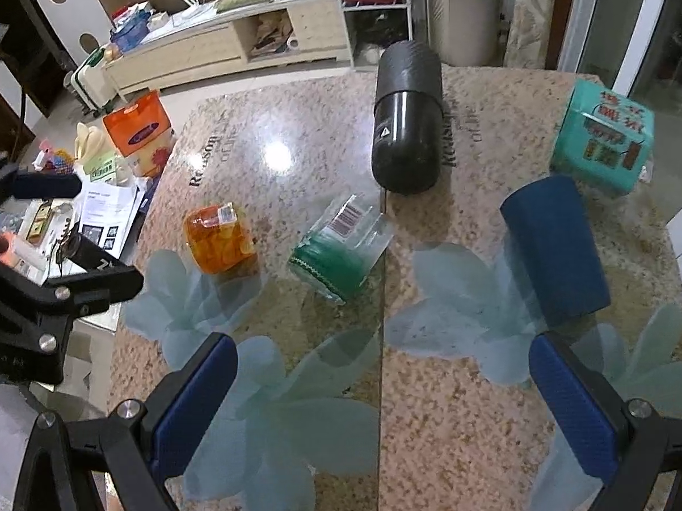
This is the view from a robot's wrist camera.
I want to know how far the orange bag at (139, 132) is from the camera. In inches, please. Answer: 28
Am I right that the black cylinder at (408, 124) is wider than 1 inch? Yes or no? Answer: Yes
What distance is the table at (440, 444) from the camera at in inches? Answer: 10
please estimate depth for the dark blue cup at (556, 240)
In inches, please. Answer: 10
